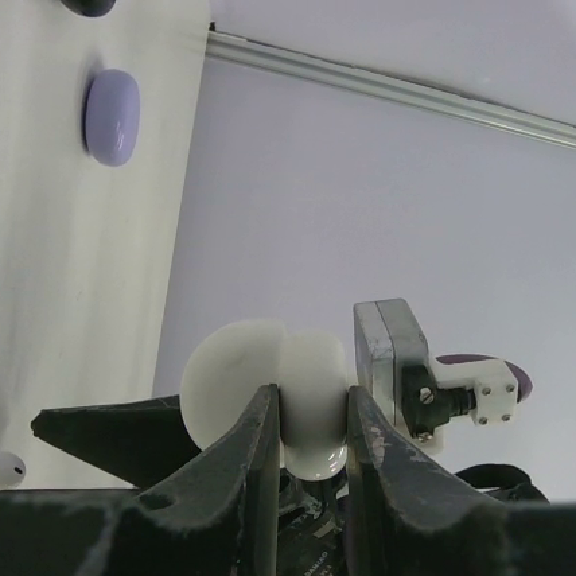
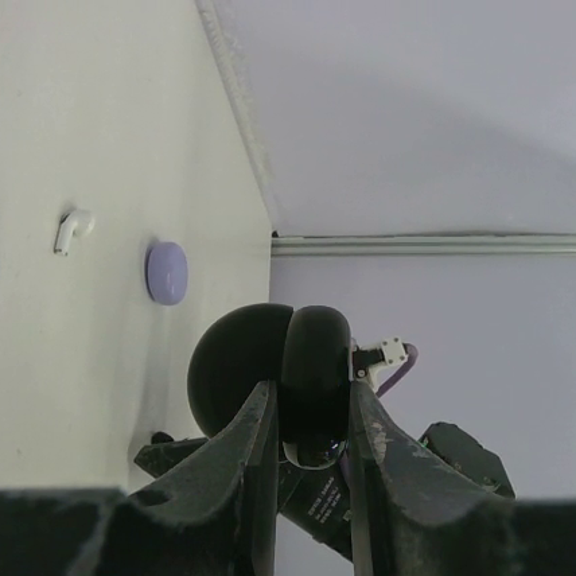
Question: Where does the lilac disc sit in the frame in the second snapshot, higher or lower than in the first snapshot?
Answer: lower

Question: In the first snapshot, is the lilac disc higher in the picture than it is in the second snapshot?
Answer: yes

